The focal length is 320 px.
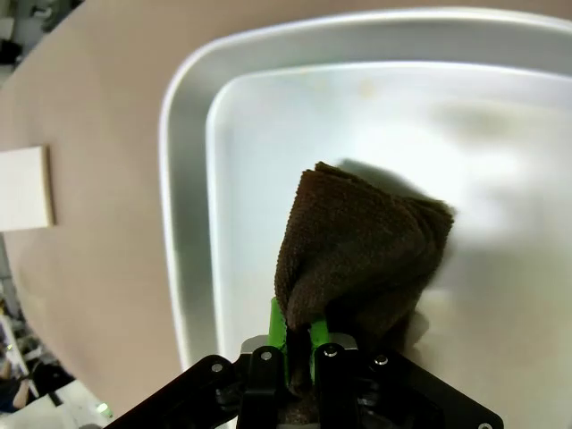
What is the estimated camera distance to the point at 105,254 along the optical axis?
0.292 meters

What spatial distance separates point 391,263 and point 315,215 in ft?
0.117

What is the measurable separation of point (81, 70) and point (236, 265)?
26.6 centimetres

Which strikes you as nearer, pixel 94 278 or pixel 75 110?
pixel 75 110

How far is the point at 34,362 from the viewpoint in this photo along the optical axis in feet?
5.193

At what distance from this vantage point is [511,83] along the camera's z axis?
0.349 feet

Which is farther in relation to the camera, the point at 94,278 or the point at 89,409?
the point at 89,409

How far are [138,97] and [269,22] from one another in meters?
0.124

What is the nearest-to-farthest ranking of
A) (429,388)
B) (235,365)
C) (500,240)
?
(429,388) → (235,365) → (500,240)

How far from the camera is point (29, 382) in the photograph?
1.527 m

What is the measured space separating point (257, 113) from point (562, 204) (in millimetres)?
159

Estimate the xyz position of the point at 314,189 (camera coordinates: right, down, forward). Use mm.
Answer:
(11, -13, 132)

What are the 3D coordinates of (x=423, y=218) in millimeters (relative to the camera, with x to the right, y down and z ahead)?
(57, -1, 127)

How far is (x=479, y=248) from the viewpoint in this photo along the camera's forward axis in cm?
12.8

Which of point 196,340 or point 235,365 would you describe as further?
point 196,340

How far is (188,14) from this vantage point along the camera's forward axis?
7.30 inches

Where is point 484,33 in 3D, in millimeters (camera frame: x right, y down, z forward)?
(78, -73, 96)

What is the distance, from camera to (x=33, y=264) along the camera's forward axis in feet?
1.523

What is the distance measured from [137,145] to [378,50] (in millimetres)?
190

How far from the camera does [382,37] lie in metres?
0.119

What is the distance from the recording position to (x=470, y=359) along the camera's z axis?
0.449 feet

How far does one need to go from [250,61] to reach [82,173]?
0.777 ft

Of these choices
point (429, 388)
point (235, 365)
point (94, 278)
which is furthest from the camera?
point (94, 278)
